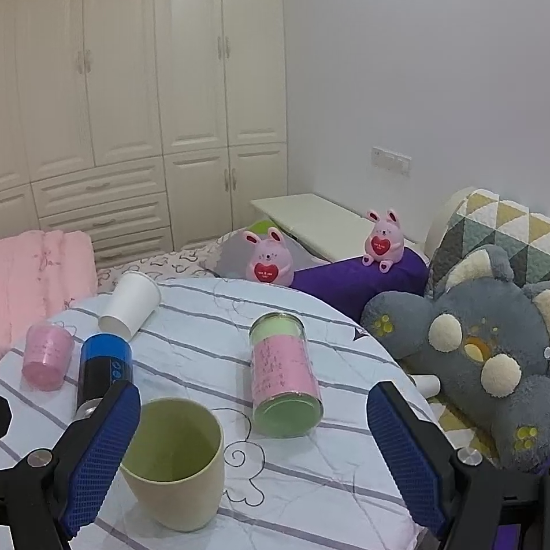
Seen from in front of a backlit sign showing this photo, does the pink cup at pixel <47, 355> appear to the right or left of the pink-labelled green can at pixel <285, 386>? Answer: left
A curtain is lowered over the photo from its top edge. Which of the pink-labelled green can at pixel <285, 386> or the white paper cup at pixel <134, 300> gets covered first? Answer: the white paper cup
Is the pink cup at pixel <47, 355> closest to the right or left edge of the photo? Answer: left
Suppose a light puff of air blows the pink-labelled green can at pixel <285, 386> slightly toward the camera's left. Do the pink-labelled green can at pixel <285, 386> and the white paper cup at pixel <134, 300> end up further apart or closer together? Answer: closer together
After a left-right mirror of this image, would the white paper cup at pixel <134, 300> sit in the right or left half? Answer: right
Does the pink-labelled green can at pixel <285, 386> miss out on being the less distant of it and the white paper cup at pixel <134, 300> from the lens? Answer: no
